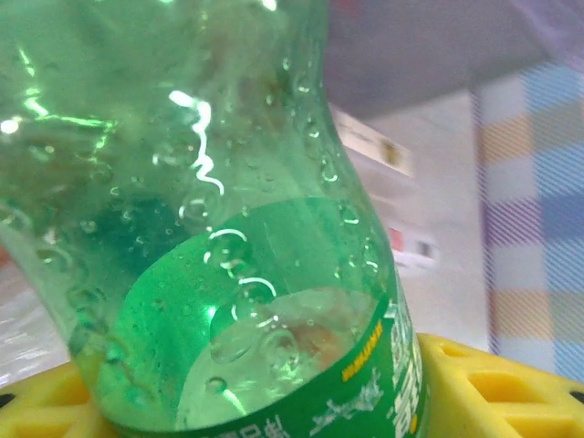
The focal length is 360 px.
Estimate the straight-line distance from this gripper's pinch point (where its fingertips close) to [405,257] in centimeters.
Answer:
29.2

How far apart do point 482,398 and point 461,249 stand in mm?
599

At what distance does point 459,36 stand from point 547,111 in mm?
587

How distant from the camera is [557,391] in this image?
62mm

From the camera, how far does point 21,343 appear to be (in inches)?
8.02

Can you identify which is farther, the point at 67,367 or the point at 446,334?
the point at 446,334

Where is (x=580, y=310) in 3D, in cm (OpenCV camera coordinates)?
(50.3, 15.5, 60.7)

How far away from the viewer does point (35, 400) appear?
61mm

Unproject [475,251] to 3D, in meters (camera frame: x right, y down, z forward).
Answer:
(0.339, 0.056, 0.639)

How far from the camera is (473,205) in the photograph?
656 millimetres

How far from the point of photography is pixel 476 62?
27.5cm

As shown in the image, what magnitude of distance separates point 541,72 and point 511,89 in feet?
0.185

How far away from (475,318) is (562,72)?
1.651 ft

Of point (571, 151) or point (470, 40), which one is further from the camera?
point (571, 151)

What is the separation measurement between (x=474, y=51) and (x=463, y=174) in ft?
1.392

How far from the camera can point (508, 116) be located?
740 mm

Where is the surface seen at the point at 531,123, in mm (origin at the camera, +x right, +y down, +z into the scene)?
(489, -193, 708)

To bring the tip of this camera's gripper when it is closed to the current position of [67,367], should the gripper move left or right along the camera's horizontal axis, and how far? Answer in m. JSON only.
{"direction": "left", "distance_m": 0.045}

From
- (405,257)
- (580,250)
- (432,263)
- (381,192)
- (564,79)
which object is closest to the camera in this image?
(405,257)

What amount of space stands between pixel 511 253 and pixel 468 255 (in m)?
0.152

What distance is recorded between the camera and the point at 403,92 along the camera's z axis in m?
0.331

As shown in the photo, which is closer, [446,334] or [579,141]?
[446,334]

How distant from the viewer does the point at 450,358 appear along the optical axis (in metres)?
0.075

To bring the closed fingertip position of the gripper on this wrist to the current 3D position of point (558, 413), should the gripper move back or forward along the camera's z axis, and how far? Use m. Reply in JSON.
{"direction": "back", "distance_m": 0.036}

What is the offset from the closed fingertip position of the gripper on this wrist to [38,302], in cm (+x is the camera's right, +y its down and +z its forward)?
(-14.9, 1.4, 11.9)

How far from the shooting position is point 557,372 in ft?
2.027

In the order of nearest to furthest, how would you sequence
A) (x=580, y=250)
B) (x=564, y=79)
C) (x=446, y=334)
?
(x=446, y=334)
(x=580, y=250)
(x=564, y=79)
